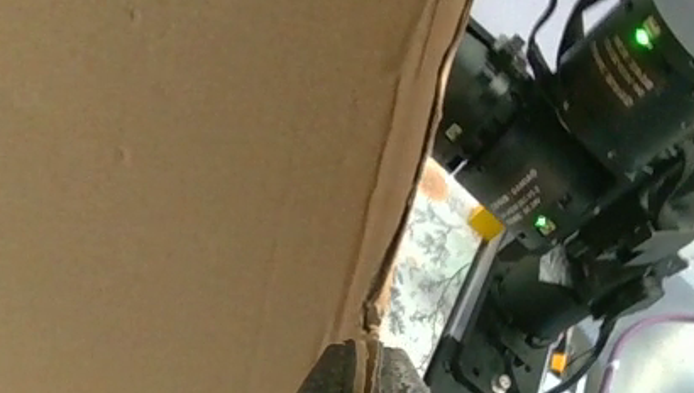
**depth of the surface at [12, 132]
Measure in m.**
0.171 m from the camera.

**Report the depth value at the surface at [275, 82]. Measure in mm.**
Around 145 mm.

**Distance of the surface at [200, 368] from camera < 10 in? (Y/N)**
Y.

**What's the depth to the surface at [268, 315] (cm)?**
It's 17.1 cm away.

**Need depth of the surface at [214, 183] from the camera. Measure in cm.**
It's about 16.0 cm away.

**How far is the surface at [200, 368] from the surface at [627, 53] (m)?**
Looks like 0.189 m.

